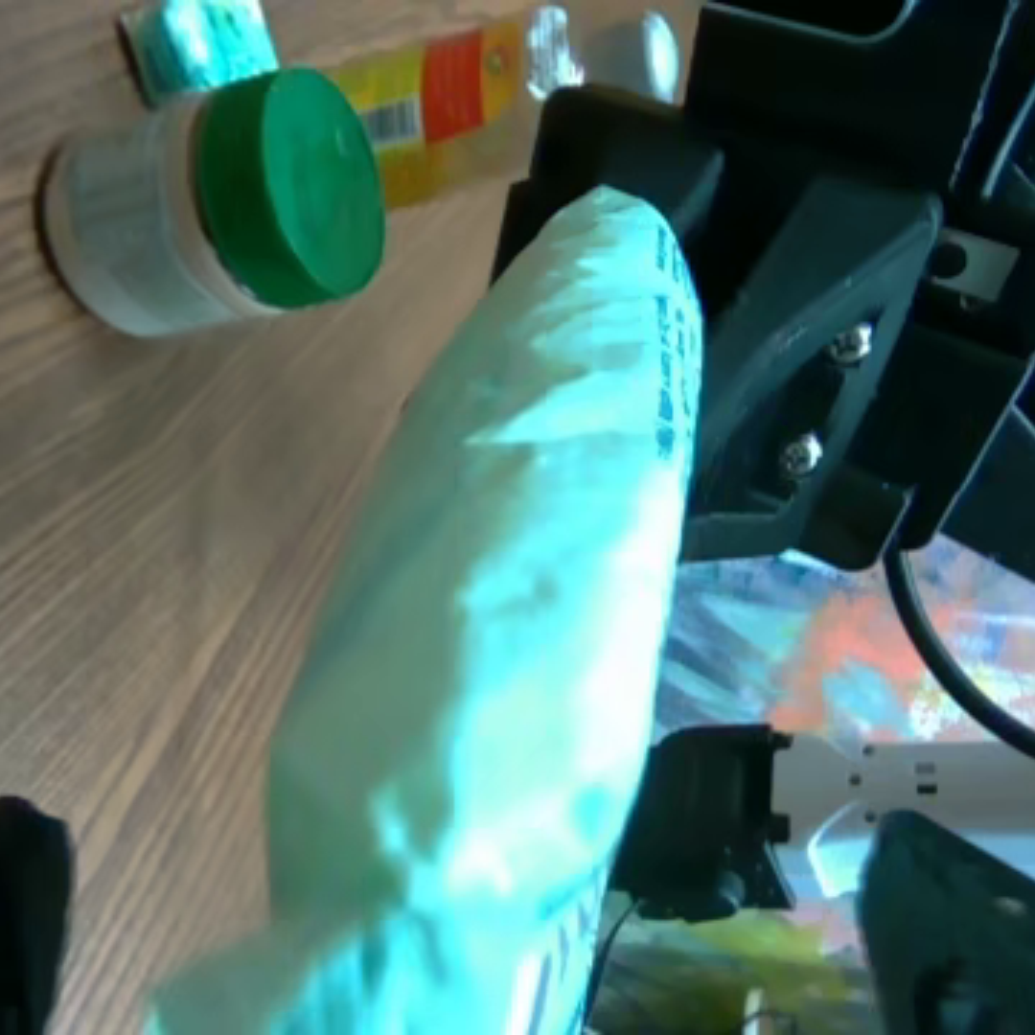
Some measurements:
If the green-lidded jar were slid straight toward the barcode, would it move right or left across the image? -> Right.
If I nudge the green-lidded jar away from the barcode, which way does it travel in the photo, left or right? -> Left.
